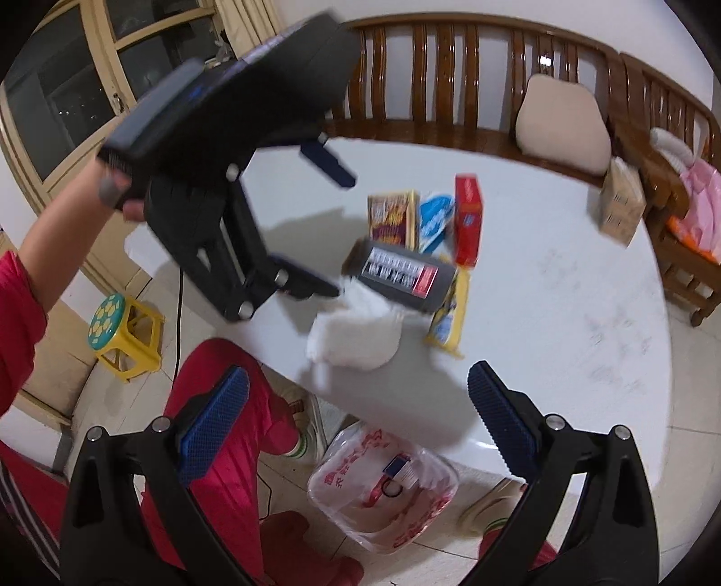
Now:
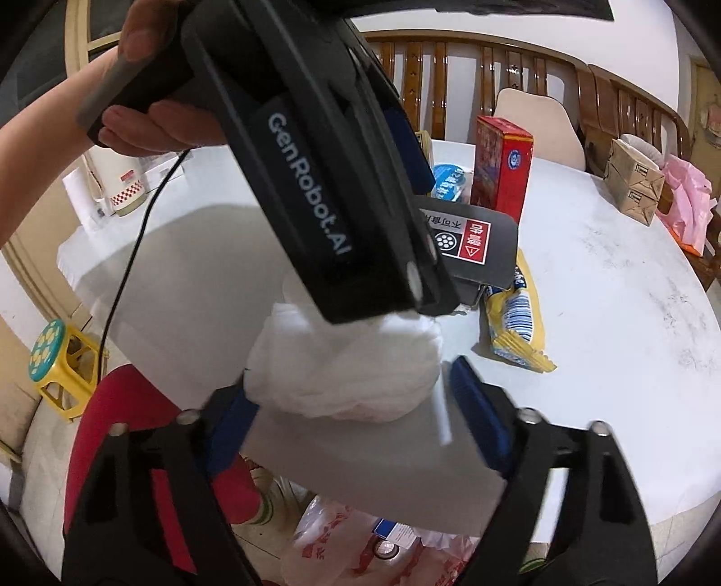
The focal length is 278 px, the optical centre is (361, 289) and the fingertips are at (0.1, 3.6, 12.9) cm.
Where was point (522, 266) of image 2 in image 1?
[459, 293]
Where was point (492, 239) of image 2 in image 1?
[435, 280]
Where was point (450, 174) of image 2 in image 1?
[443, 207]
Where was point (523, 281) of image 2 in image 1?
[455, 304]
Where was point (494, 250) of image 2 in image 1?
[434, 289]
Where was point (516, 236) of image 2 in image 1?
[452, 278]
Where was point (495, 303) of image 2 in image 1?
[437, 315]
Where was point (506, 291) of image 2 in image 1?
[443, 310]
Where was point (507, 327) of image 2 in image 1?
[435, 331]
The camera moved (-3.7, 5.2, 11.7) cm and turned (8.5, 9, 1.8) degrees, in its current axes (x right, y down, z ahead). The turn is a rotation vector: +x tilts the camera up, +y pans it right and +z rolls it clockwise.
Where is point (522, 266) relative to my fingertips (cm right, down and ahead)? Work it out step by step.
In image 1: (459, 293)
Lens distortion: too large to triangulate
Estimated depth: about 13.6 cm
Right of the camera: about 9.0 cm
Down from the camera: about -1.3 cm
Offset = (right, down, depth) - fingertips = (9.0, -1.3, 13.6) - (0.1, 3.6, 12.9) = (8.9, -4.9, 0.7) cm
Between the fingers? no
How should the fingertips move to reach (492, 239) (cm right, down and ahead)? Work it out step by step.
In image 1: (435, 280)
Lens distortion: small
Without the rotation = (435, 280) rotated by (-8.5, -9, -1.8) degrees = (390, 320)
Shift in x = 390 - 492 = -102 px
Pixels from centre = 390 - 361 = 29 px
Depth = (focal length * move right - pixels from centre * move ahead) / shift = (278 * (-3.7) - 29 * 11.7) / (-102) = (-1028.6 - 339.3) / (-102) = -1367.9 / (-102) = 13.4 cm
Right of the camera: about 7.0 cm
Down from the camera: about -2.7 cm
Offset = (right, down, depth) - fingertips = (7.0, -2.7, 13.4) - (0.1, 3.6, 12.9) = (6.9, -6.3, 0.5) cm
Between the fingers? no
